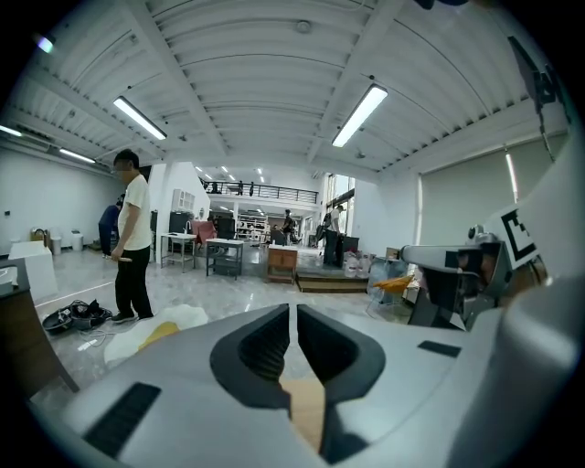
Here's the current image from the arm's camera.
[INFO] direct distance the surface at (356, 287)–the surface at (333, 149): 3126 millimeters
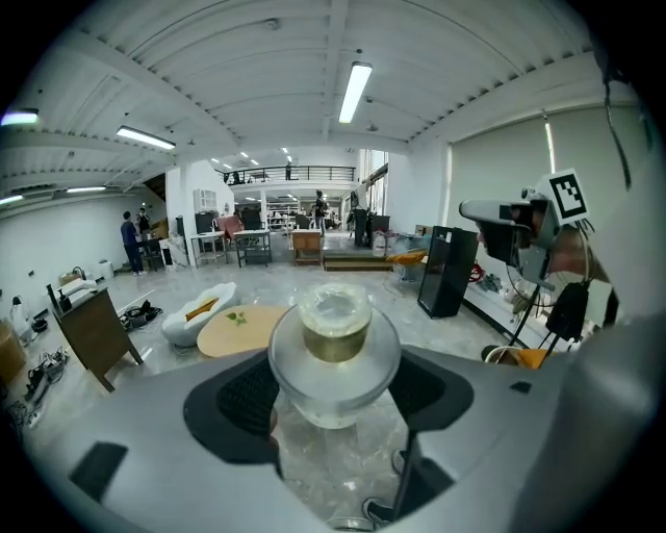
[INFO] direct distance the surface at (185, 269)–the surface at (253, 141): 3600 millimeters
